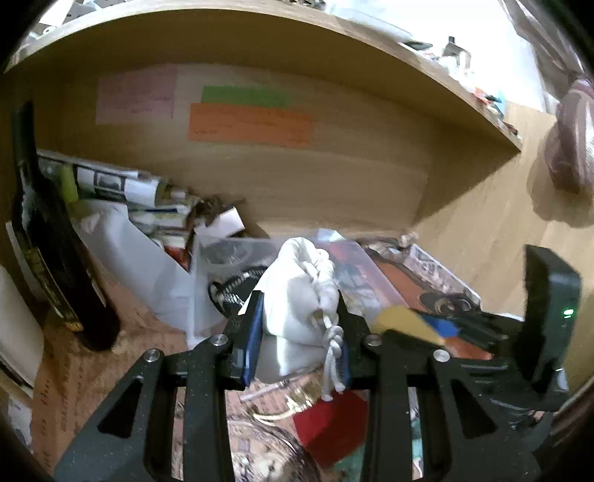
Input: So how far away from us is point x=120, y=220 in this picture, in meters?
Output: 0.209
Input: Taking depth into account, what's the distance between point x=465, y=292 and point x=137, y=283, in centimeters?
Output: 57.7
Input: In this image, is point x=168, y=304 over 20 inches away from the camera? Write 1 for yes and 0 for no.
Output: 0
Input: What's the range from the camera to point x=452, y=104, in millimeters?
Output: 203
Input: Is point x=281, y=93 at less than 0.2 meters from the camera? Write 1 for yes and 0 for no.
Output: 0
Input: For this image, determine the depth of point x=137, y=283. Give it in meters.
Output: 0.225
